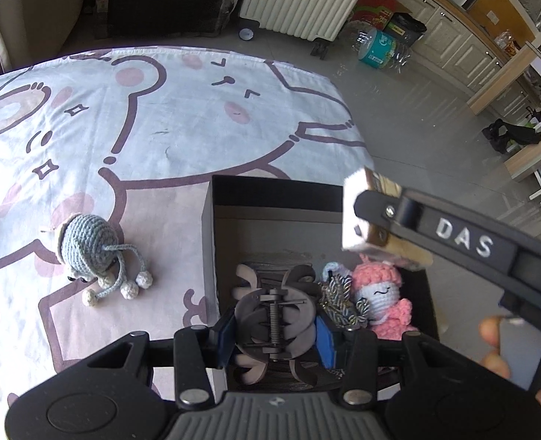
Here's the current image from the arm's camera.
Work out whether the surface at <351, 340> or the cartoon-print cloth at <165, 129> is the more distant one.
The cartoon-print cloth at <165, 129>.
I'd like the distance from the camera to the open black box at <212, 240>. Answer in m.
I'd say 0.181m.
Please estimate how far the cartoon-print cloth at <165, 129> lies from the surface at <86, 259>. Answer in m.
Close to 0.187m.
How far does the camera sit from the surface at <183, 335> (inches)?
The depth is 3.6in.
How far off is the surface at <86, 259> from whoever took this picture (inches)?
It's roughly 6.8in from the lens.
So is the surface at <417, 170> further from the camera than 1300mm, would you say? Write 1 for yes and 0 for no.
0
